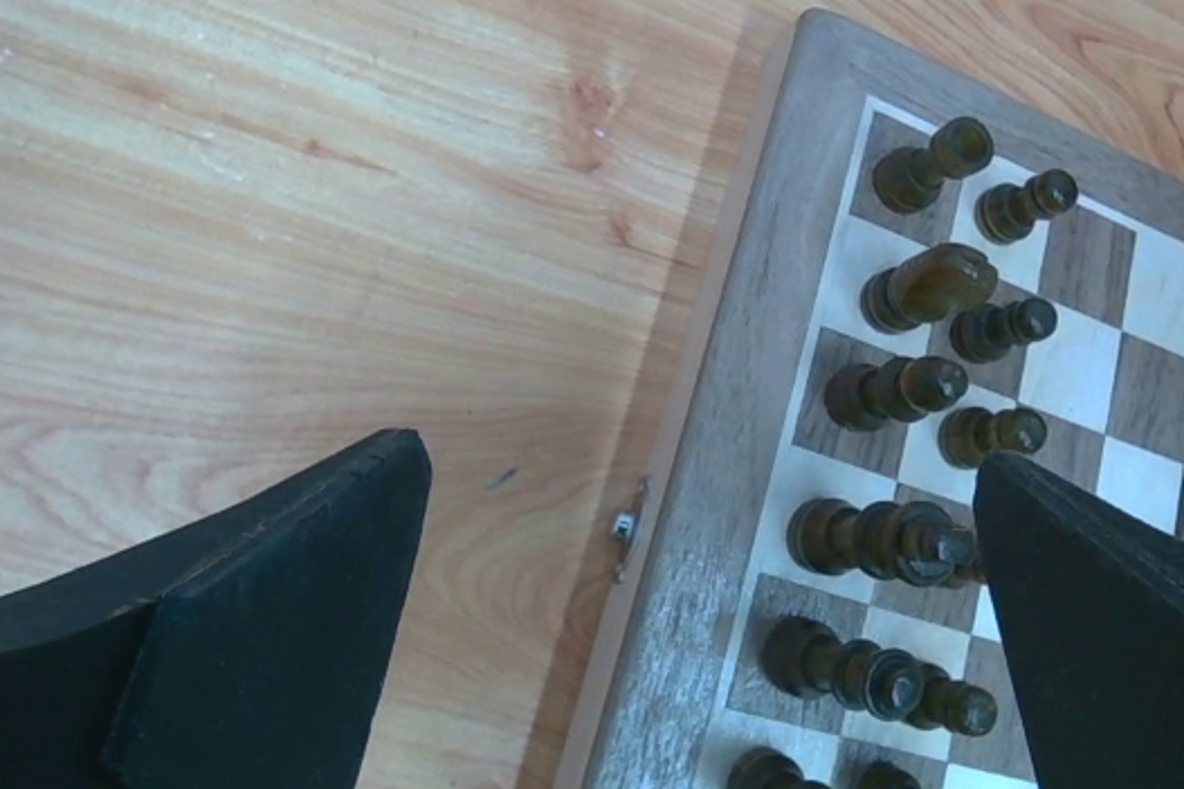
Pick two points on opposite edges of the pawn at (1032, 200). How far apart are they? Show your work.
Physical size ≈ 2.6 cm
Opposite edges: (981, 226), (1073, 180)
Apparent size = √((1073 − 981)² + (226 − 180)²) = 103 px
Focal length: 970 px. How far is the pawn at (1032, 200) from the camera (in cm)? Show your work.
Distance = focal length × physical size / apparent size = 970 × 2.6 / 103 = 24.5 cm
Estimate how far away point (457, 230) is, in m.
0.235
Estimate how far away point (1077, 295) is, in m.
0.266
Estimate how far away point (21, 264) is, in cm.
20.1
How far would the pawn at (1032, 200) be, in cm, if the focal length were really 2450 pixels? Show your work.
Distance = focal length × physical size / apparent size = 2450 × 2.6 / 103 = 61.8 cm
